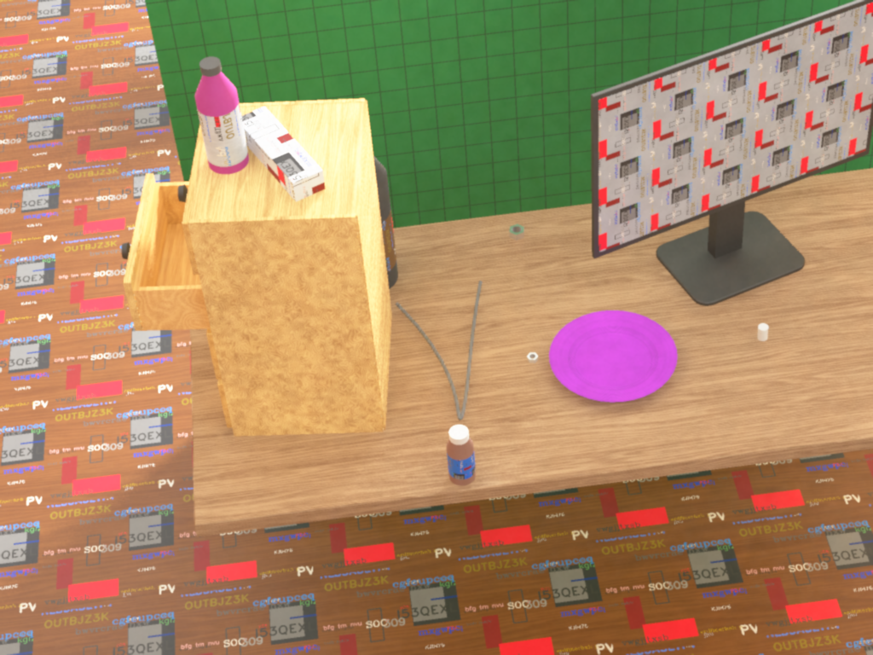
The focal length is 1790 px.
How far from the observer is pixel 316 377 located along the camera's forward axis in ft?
9.23

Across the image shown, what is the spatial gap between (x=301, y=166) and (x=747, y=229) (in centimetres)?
93.8

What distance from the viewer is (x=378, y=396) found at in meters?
2.84

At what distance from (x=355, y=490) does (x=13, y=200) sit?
1.97 meters

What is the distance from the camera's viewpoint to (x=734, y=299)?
3.06 metres

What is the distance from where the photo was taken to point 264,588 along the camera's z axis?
3.56 meters

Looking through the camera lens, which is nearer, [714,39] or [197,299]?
[197,299]

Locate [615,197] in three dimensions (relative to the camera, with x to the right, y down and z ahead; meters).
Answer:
(0.289, -0.210, 2.896)

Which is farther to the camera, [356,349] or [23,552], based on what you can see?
[23,552]

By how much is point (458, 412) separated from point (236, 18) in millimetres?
837

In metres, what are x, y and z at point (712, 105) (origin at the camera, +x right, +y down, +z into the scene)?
(0.440, -0.355, 2.860)

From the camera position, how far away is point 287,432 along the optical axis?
290.7 centimetres

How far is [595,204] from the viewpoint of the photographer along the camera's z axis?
2887 mm

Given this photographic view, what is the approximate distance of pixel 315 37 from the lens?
10.612 ft

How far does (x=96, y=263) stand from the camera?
14.021 ft

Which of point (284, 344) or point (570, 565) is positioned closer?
point (284, 344)

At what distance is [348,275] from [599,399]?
50.2cm
